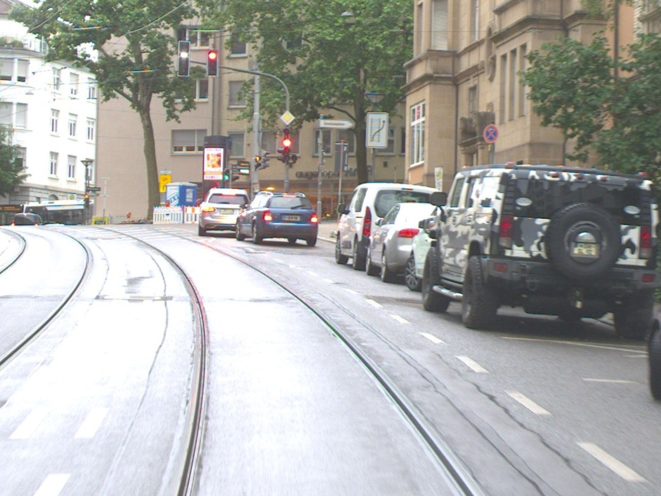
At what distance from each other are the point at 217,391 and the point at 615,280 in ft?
28.1

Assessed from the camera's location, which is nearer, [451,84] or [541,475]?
[541,475]

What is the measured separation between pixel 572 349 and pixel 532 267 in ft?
8.28

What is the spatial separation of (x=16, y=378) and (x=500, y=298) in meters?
8.13

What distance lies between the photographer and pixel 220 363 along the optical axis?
16.4 m

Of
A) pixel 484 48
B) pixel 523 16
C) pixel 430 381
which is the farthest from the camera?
pixel 484 48

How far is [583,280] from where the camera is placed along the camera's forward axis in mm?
21520

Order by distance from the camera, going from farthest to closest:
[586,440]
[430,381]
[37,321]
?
[37,321], [430,381], [586,440]

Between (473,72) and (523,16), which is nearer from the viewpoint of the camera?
(523,16)

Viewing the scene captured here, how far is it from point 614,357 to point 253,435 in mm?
7816

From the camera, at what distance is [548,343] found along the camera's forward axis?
1973 cm

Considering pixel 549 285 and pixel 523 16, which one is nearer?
pixel 549 285

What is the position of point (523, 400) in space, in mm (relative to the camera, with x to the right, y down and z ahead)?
(1427, 1120, 14211)

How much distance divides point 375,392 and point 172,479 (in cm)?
436

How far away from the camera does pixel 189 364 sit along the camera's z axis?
16094 millimetres

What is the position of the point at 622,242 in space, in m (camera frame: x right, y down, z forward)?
(3.23, -0.06, 21.21)

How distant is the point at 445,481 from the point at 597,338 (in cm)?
1138

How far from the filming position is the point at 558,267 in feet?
70.3

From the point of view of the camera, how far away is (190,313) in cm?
2221

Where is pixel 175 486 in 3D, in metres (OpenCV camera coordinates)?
(-0.78, 1.20, 9.73)

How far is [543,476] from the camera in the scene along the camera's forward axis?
10.4 meters

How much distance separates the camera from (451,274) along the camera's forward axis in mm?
24974

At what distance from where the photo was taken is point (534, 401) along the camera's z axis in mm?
14112
